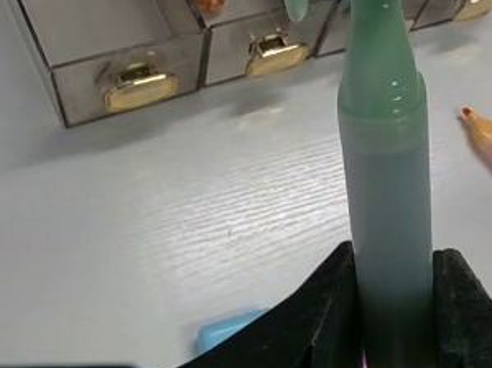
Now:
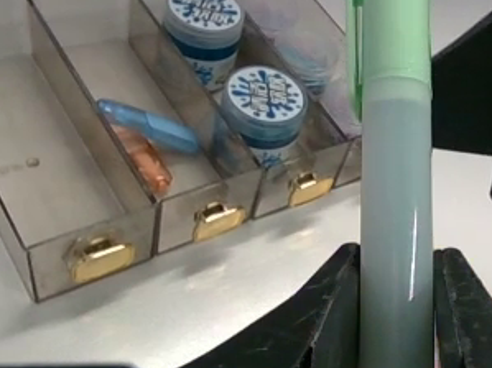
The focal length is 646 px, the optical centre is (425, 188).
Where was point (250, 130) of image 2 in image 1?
out of view
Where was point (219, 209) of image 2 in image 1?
[278, 43]
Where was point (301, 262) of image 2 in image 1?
hidden
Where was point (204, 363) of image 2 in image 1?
on the gripper
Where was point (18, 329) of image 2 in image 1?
[46, 156]
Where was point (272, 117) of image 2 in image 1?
out of view
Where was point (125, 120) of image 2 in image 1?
out of view
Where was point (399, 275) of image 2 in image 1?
moved
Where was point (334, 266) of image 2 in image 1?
on the gripper
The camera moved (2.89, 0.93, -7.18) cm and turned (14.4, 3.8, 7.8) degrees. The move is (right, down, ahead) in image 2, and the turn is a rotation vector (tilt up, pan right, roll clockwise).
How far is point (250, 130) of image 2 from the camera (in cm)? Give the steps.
Match in image 1: out of view, so can't triangulate
Depth by eye ≈ 48.1 cm
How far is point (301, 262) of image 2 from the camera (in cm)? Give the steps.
Match in image 1: hidden, so can't triangulate
Depth by eye ≈ 49.8 cm
